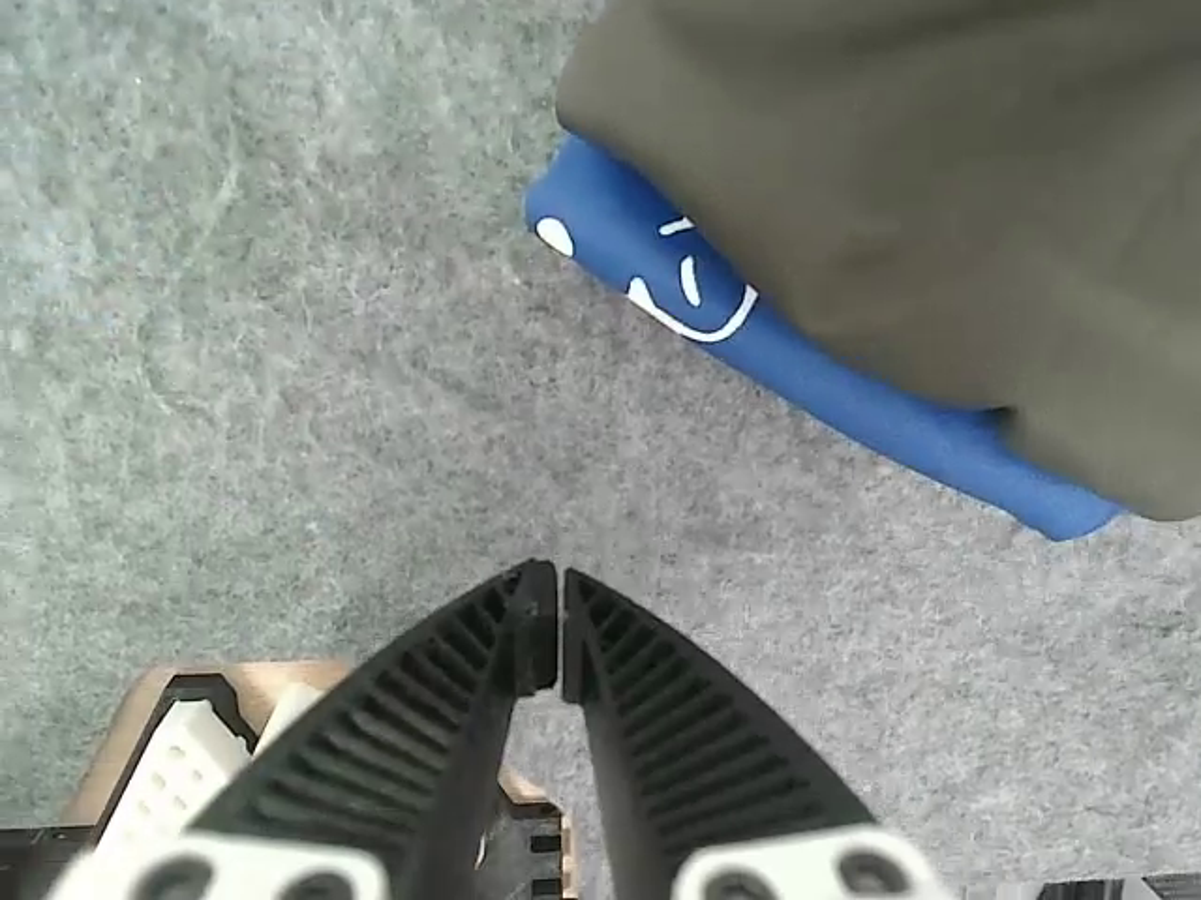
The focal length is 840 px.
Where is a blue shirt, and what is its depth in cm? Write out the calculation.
Position in the image: (826, 383)
Opposite edges: (543, 177), (1079, 535)
Size in the image = sqrt((1079 - 543)**2 + (535 - 177)**2) = 645 px
Physical size ~ 14.3 cm
Depth = focal length * physical size / size in the image = 840 * 14.3 / 645 = 18.6 cm
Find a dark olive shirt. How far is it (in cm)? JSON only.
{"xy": [901, 188], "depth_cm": 15.3}
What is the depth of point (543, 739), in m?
0.265
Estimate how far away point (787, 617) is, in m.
0.260
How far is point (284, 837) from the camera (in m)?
0.075
